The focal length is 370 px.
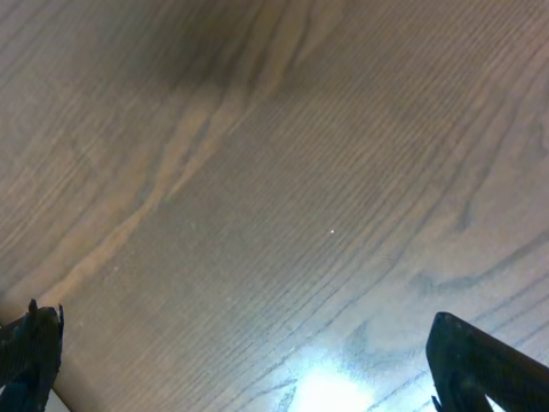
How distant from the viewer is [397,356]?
0.29 metres

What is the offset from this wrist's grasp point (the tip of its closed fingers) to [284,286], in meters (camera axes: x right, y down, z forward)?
(0.015, 0.031, 0.207)

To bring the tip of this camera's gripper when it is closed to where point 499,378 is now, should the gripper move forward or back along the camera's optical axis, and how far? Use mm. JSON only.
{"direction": "back", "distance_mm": 21}

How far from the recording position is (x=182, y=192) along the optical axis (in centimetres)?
30.9

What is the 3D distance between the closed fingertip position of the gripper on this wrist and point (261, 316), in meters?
0.22

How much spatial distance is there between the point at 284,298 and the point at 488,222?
164mm

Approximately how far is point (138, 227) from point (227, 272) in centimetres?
8.6

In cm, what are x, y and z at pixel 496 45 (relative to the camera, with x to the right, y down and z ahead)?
(16.4, -11.9, 28.6)

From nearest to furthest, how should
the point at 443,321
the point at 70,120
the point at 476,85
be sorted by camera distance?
the point at 443,321
the point at 476,85
the point at 70,120

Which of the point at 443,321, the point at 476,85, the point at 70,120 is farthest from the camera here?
the point at 70,120

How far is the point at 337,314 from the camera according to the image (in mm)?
298

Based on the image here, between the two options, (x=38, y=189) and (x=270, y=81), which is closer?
(x=270, y=81)

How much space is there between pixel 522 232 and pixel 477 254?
1.35 inches

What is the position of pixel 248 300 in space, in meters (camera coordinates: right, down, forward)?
(-0.022, 0.077, 0.304)

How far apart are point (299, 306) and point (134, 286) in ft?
0.47

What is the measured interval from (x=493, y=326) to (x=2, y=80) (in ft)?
1.53

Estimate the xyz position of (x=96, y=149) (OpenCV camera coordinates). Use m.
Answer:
(-0.158, -0.050, 0.316)

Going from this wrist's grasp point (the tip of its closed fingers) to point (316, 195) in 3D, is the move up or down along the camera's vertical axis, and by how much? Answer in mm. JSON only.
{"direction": "up", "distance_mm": 43}

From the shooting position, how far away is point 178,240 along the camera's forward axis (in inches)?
12.19

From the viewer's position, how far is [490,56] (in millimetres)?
287

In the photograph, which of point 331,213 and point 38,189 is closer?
point 331,213

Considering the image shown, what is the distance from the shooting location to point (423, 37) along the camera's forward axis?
291 mm

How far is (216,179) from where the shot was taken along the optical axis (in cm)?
30.6

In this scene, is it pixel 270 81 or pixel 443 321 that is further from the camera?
pixel 270 81

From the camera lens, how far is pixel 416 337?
292mm

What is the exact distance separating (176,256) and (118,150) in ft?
0.35

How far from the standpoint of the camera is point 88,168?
1.041 feet
